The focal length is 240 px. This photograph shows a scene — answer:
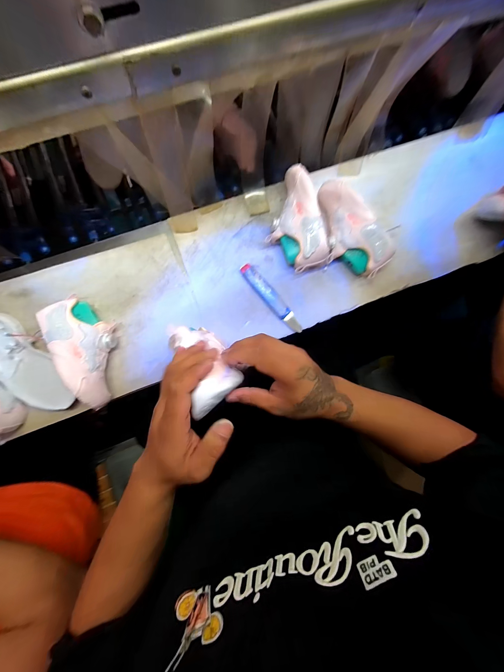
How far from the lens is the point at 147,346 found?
17.60 inches

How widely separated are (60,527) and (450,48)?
4.286 ft

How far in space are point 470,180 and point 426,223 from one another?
0.371ft

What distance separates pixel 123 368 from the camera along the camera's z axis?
1.432 feet

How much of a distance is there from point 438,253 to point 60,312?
0.720m

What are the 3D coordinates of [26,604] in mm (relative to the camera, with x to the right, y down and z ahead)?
(-301, 358, 325)

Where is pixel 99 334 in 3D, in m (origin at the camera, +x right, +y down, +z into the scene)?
(-0.254, -0.001, 0.401)

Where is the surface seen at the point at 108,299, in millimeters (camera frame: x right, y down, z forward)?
(-268, -67, 450)

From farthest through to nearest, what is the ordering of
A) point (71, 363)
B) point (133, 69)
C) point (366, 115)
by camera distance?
point (366, 115), point (71, 363), point (133, 69)

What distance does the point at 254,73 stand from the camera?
0.296m

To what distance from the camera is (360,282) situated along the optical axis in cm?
48.0

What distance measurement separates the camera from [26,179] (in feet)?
1.662

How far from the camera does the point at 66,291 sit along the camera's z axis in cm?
44.3

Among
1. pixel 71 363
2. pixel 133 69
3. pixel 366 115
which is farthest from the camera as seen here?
pixel 366 115

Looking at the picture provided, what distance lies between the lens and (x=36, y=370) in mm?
421

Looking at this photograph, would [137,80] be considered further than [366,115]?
No

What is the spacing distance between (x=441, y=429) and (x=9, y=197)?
884 millimetres

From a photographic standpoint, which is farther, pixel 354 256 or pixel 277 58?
pixel 354 256

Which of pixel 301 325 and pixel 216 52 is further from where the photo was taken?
pixel 301 325

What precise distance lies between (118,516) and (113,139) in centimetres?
47.4

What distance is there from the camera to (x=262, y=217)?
0.483 m

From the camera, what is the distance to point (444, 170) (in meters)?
0.494

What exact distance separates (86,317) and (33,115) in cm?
25.8
